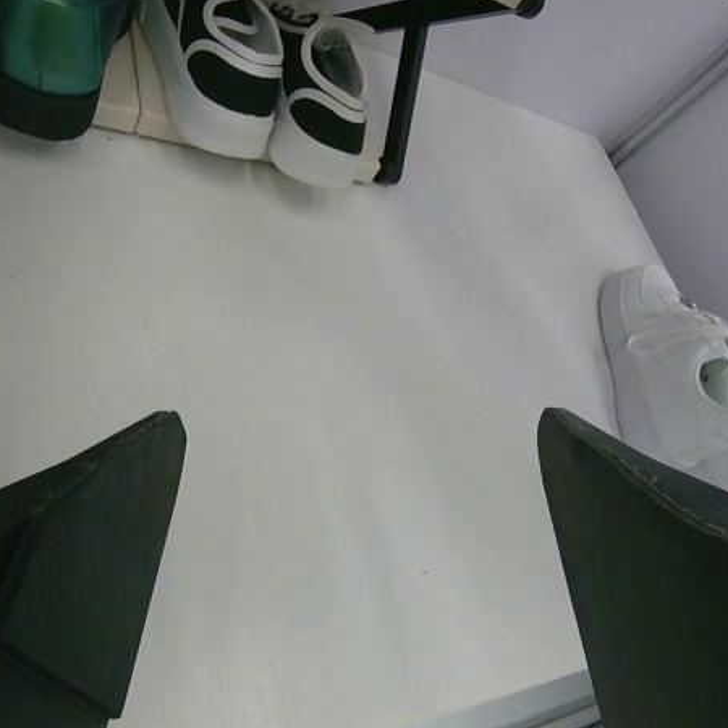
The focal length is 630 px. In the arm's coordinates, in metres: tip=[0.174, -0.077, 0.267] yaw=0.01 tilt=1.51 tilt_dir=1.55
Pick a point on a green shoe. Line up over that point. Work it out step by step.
Green shoe: at (52, 26)
Spot straight below the gripper: (116, 630)
Gap right in the image ≈ -0.132 m
Gap up in the image ≈ 0.296 m
Image right, in the arm's axes = (cos(yaw), sin(yaw)) = (cos(0.01), sin(0.01)) = (1.000, 0.010)
Image up, in the arm's axes = (-sin(yaw), cos(yaw)) = (-0.010, 1.000)
Move = gap right · image right + gap up · image up = -0.132 · (1.000, 0.010) + 0.296 · (-0.010, 1.000) = (-0.135, 0.295) m
Goal = tip + move = (0.174, -0.077) + (-0.135, 0.295) = (0.039, 0.218) m
Length of the move = √((-0.135)² + 0.295²) = 0.324 m
Lined up to begin with (within 0.02 m)? 0.324 ≥ 0.02, so no
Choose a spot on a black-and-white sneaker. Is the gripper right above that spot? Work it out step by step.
Black-and-white sneaker: at (211, 34)
Spot straight below the gripper: (116, 630)
Gap right in the image ≈ -0.044 m (measured in the arm's xy plane; from this camera angle, the point appears right of the landing spot)
Gap up in the image ≈ 0.373 m
Image right, in the arm's axes = (cos(yaw), sin(yaw)) = (cos(0.01), sin(0.01)) = (1.000, 0.010)
Image up, in the arm's axes = (-sin(yaw), cos(yaw)) = (-0.010, 1.000)
Move = gap right · image right + gap up · image up = -0.044 · (1.000, 0.010) + 0.373 · (-0.010, 1.000) = (-0.048, 0.373) m
Goal = tip + move = (0.174, -0.077) + (-0.048, 0.373) = (0.126, 0.296) m
Length of the move = √((-0.048)² + 0.373²) = 0.376 m
Lined up (within 0.02 m)? 0.376 ≥ 0.02, so no
